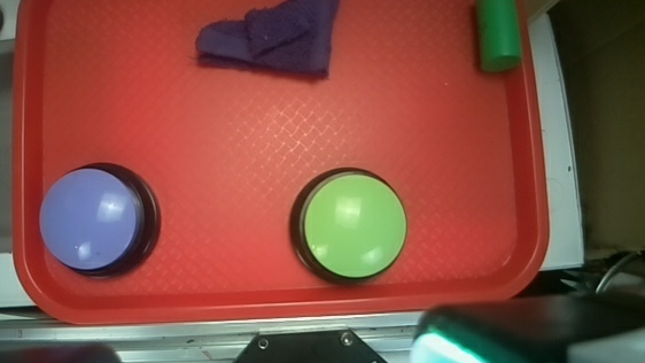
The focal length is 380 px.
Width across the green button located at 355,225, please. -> About 72 millimeters, judging by the image.
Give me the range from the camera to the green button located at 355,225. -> Close to 264 millimeters.
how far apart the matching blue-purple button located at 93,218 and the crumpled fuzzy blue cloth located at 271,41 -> 184 millimeters
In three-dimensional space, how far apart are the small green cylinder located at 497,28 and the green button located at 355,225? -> My estimate is 197 millimeters.
